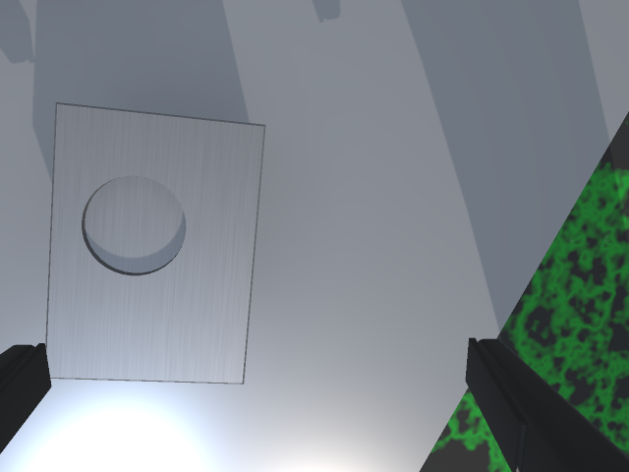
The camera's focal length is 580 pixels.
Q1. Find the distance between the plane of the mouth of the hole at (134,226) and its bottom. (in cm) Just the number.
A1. 0.4

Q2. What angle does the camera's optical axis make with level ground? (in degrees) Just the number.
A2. 78

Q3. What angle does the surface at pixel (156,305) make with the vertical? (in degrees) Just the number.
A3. 90

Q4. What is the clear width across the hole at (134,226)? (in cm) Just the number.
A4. 2.5

